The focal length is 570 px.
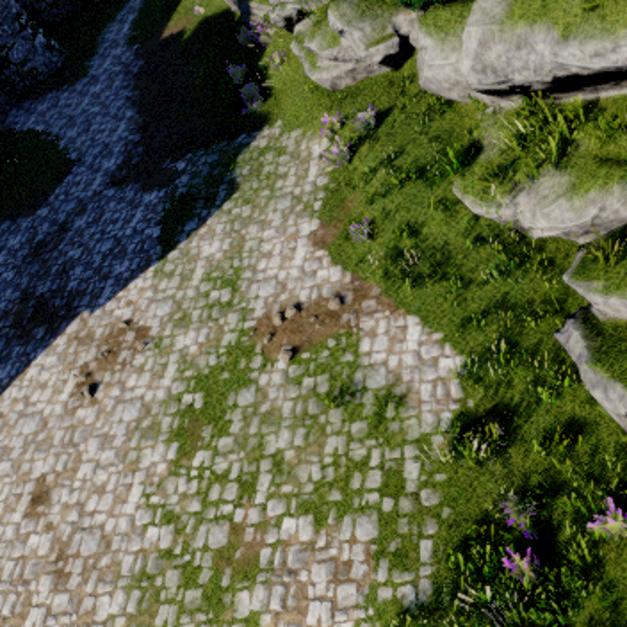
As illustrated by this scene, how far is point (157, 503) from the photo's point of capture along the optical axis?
1109 cm

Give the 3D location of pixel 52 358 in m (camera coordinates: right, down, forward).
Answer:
(-6.27, 1.20, 15.14)

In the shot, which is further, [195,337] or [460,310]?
[195,337]

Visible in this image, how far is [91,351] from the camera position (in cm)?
1462

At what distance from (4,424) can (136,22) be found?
2069 cm

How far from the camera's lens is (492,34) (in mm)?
10483

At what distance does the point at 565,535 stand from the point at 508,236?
596 cm

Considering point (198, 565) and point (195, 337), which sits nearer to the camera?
point (198, 565)

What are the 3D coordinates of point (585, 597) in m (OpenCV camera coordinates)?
(3.60, 3.77, 6.86)

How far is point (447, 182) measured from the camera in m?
12.3

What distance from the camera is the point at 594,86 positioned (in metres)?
9.95

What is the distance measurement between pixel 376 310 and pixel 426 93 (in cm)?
610

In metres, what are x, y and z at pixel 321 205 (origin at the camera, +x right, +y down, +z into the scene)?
(0.30, -2.58, 14.25)

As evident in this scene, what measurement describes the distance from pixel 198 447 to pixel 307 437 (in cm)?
234

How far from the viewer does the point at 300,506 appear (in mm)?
9724

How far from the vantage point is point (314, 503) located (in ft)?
31.6

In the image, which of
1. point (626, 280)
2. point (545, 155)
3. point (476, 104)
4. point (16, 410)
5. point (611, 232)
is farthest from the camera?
point (16, 410)

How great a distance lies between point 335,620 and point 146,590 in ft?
11.9

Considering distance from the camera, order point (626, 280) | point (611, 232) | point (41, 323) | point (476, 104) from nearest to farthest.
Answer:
1. point (626, 280)
2. point (611, 232)
3. point (476, 104)
4. point (41, 323)

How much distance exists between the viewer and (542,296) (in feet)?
33.1

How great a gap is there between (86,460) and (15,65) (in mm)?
21713

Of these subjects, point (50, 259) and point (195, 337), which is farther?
point (50, 259)

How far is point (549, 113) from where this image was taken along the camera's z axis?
11.0 metres
